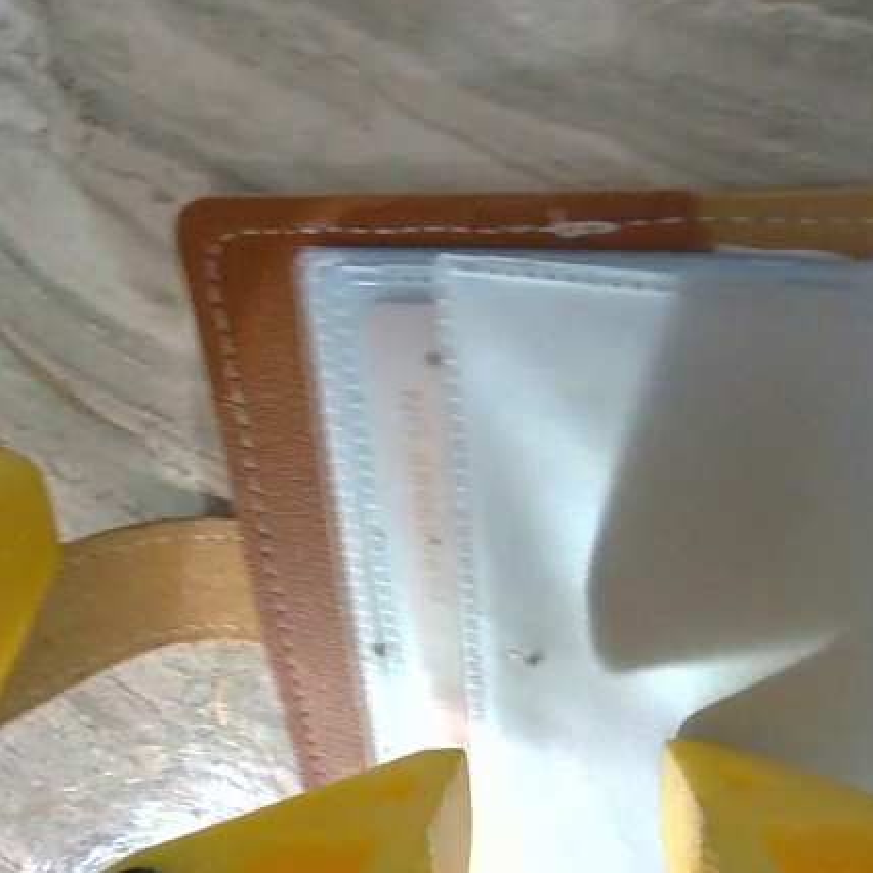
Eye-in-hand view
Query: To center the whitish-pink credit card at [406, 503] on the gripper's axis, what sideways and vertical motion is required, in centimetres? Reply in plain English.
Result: To center the whitish-pink credit card at [406, 503] on the tool axis, the gripper moves 1.9 centimetres left and 2.9 centimetres up.
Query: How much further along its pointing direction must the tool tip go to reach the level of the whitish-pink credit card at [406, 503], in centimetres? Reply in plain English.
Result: The approach depth from the fingertips to the whitish-pink credit card at [406, 503] is about 1.5 centimetres.
